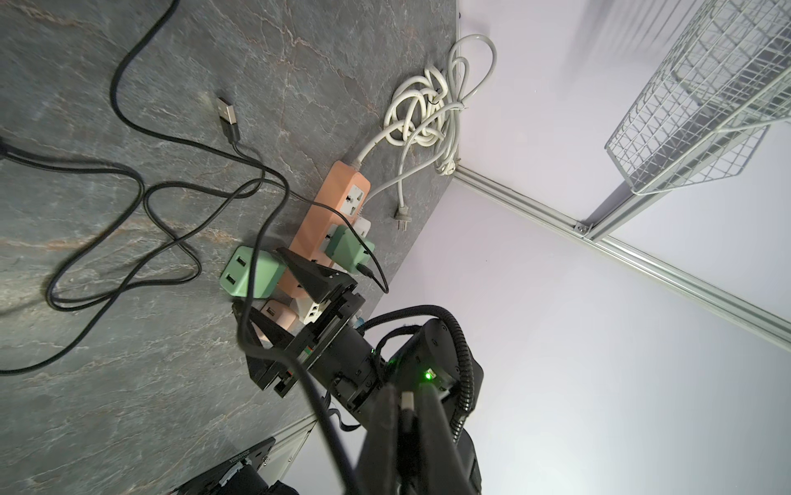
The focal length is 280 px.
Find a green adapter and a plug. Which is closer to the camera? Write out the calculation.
Green adapter: pixel (344, 250), depth: about 32.6 cm
Plug: pixel (226, 112), depth: about 18.9 cm
Depths: 18.9 < 32.6
Closer: plug
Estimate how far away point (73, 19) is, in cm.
12.7
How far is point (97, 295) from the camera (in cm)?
18.5
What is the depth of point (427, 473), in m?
0.054
